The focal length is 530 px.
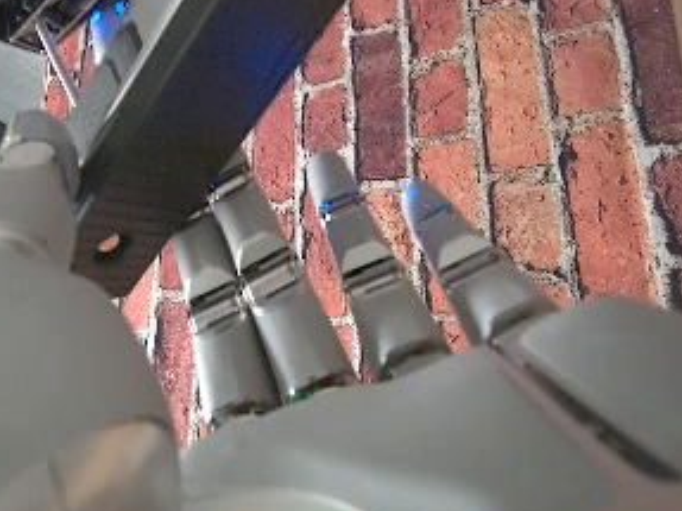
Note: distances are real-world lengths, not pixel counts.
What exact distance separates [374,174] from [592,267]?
0.232 meters

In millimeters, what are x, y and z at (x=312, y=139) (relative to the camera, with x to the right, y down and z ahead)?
(-41, -135, 677)

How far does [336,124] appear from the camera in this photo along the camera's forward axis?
674 millimetres

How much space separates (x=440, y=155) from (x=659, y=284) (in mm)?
228

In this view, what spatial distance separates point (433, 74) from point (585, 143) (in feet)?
0.571

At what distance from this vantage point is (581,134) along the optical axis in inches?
23.63

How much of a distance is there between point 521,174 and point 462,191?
0.189ft

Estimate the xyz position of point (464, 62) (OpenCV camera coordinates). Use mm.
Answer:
(132, -203, 655)

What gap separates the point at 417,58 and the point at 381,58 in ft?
0.139

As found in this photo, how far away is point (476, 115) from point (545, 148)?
3.05 inches

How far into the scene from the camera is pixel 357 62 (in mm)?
691

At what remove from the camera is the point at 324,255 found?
2.064ft

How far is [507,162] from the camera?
0.610m

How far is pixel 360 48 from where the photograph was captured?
0.695 metres

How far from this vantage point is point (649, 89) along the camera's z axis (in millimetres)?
598

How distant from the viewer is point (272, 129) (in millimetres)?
697

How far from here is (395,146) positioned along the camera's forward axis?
25.45 inches

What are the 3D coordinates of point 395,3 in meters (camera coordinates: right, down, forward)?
(0.061, -0.291, 0.699)
